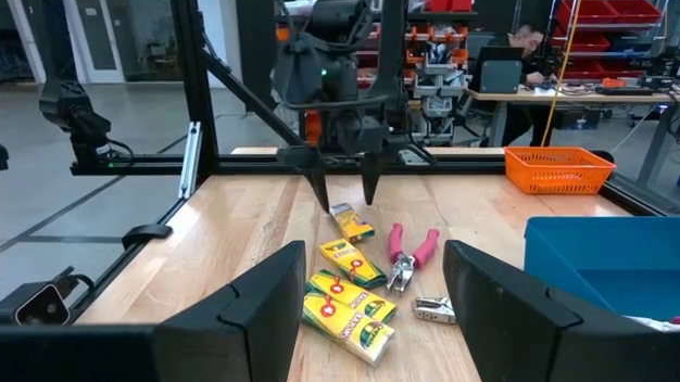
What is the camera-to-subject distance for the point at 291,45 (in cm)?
39.0

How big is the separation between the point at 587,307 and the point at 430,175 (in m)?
0.645

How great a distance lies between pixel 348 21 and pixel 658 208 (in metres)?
0.535

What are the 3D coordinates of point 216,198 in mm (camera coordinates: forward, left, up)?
(602, 211, -12)

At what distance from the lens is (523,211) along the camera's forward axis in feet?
1.816

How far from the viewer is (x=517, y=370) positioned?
0.225 feet

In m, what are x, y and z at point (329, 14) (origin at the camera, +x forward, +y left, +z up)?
(0.418, 0.012, 0.209)

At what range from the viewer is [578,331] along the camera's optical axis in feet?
0.182

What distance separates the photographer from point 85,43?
15.306 feet

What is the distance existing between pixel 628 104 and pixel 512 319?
2.671m

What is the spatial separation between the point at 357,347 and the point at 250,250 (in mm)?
213

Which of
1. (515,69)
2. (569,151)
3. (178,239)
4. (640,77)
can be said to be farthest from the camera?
(640,77)

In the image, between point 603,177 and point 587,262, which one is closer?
point 587,262

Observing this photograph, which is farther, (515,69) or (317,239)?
(515,69)

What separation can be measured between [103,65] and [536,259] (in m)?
5.869

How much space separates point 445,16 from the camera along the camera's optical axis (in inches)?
79.49

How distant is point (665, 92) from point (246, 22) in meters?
3.737

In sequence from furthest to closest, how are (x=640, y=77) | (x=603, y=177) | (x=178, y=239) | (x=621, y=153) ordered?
(x=621, y=153) > (x=640, y=77) > (x=603, y=177) > (x=178, y=239)

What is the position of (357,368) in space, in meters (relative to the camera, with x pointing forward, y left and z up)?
(0.295, -0.015, -0.150)

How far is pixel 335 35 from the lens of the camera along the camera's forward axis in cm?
42.3

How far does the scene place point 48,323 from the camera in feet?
1.008

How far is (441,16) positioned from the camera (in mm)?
2020

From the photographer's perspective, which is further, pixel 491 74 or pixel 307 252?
pixel 491 74
